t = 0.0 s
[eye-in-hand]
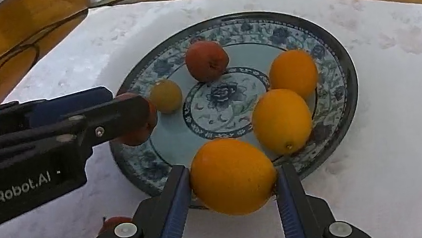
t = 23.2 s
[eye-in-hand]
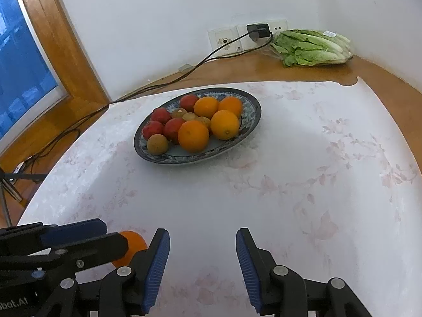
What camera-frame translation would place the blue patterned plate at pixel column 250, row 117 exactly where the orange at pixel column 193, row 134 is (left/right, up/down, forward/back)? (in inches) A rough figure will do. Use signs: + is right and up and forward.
(-3, -1, -1)
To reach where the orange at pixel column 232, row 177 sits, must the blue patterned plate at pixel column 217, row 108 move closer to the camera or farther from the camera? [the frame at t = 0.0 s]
closer
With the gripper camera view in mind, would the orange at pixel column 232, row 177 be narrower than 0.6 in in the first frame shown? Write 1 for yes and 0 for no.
0
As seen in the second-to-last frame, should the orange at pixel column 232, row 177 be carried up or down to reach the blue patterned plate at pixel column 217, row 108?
up
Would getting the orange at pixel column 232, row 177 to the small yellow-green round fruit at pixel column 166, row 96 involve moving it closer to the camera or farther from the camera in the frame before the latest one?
farther
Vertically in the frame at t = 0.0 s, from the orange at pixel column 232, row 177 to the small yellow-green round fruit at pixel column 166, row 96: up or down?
up
